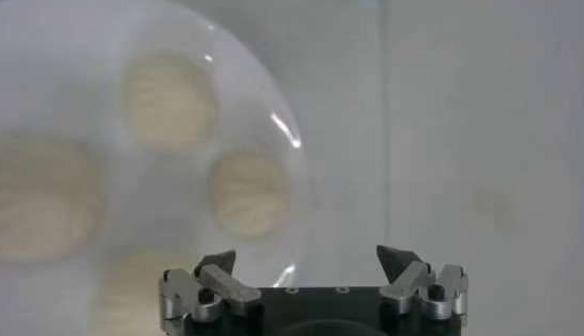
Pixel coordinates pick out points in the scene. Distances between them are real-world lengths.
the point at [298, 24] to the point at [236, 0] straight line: 8.7 centimetres
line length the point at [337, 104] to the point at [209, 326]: 36.6 centimetres
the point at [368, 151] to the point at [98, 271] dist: 36.1 centimetres
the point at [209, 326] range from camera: 13.8 centimetres
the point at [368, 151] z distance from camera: 49.5 centimetres
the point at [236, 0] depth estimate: 37.1 centimetres
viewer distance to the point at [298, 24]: 42.7 centimetres
